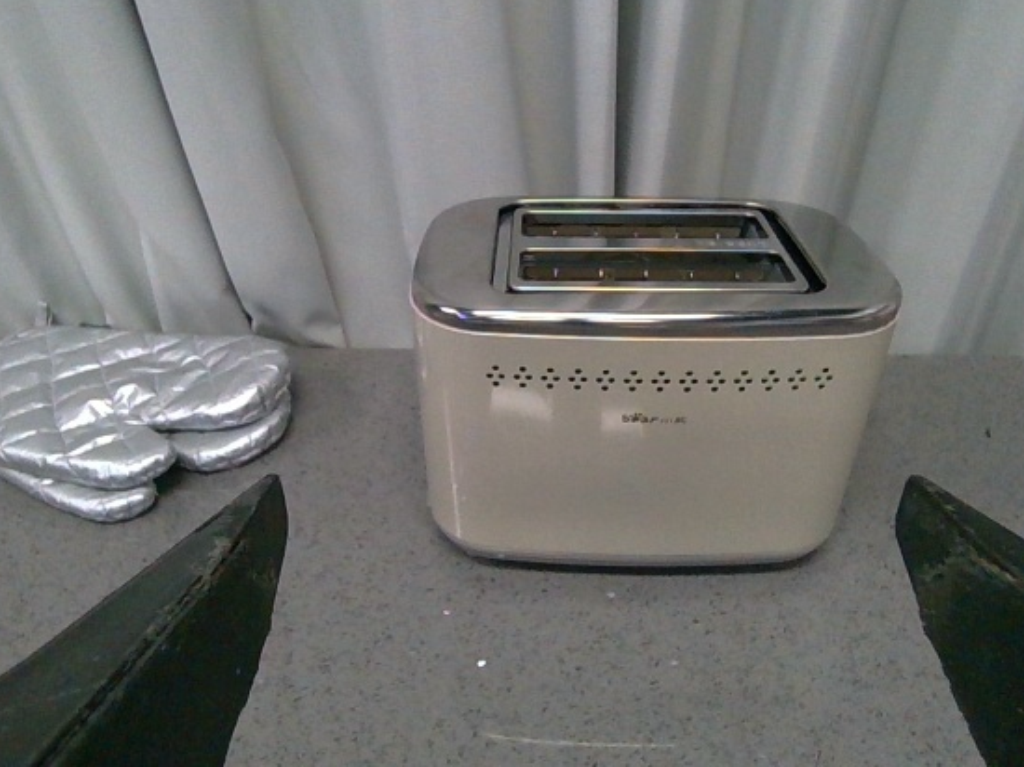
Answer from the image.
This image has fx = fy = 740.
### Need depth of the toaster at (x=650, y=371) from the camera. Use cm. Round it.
35cm

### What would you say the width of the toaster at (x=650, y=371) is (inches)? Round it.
9in

